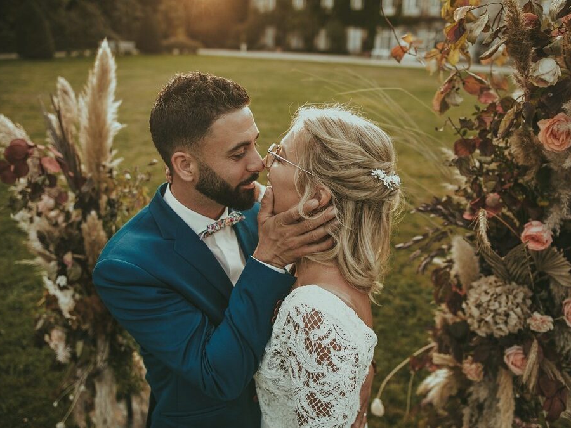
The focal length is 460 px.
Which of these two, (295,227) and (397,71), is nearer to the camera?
(295,227)

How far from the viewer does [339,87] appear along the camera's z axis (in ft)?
8.08

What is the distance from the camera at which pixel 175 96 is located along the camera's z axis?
2264mm

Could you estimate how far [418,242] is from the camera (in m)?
2.53

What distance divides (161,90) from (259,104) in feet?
34.5

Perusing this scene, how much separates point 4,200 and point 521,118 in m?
7.48

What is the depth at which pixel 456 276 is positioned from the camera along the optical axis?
2.52 metres

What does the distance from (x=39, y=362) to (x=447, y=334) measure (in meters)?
3.60

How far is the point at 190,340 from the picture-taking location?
1.93m

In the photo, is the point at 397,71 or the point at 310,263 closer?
the point at 310,263

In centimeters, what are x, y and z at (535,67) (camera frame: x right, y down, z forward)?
(91, -53, 168)

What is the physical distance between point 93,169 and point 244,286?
141 centimetres

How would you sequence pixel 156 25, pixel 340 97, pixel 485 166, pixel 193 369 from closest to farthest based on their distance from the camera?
1. pixel 193 369
2. pixel 485 166
3. pixel 340 97
4. pixel 156 25

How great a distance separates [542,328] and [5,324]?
4735 millimetres

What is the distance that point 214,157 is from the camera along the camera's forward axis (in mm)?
2265

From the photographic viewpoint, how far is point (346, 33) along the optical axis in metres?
33.3

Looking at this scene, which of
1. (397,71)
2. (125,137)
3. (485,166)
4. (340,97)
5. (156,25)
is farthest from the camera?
(156,25)

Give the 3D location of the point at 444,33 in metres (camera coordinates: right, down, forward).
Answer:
(0.73, -0.83, 2.11)

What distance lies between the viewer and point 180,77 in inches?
90.4

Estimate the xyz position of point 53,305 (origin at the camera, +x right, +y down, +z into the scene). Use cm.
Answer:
(-144, 57, 287)

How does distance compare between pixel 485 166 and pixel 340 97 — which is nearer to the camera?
pixel 485 166

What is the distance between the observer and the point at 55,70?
17.9 m

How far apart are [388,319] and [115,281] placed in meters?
3.39
